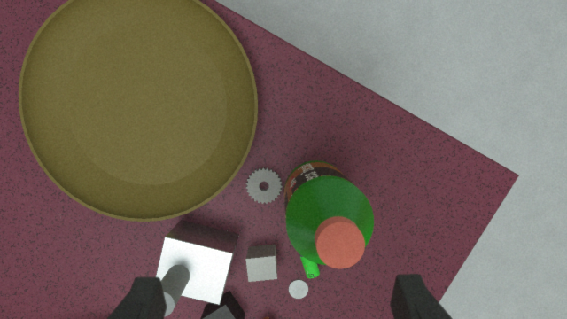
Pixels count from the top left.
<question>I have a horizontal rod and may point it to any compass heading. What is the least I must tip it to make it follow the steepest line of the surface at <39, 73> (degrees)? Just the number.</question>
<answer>38</answer>
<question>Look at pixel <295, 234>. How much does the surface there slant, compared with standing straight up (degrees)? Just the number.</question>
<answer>32</answer>
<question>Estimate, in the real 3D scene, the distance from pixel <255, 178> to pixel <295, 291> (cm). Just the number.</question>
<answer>13.0</answer>
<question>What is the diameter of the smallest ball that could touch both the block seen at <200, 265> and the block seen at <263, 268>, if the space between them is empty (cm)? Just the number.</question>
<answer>1.3</answer>
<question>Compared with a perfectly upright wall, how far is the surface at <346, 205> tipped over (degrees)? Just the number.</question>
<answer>32</answer>
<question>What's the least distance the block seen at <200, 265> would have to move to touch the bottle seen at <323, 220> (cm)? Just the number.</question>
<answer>5.9</answer>
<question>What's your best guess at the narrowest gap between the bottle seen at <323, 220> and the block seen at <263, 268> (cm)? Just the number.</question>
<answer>3.7</answer>
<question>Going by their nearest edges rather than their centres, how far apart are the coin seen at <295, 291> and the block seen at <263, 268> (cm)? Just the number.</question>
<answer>2.4</answer>
